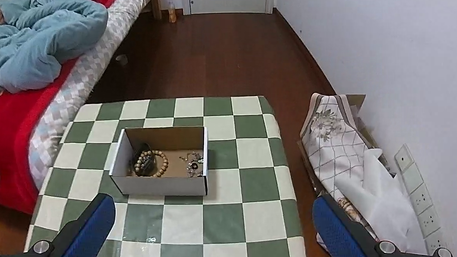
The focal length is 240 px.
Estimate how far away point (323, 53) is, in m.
1.352
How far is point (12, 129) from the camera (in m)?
0.513
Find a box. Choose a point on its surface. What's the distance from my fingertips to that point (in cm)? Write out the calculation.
Where the fingertips would meet: pixel (215, 193), depth ≈ 12.9 cm
Box: pixel (177, 141), depth ≈ 51.3 cm
Ahead = object depth - fingertip depth = 51.3 - 12.9 = 38.4 cm
Right of the fingertips ≈ -7.9 cm
Down from the fingertips ≈ -0.6 cm
Distance = sqrt(ahead^2 + right^2 + down^2) = sqrt(38.4^2 + (-7.9)^2 + (-0.6)^2) = 39.2 cm
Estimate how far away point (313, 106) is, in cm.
87.1
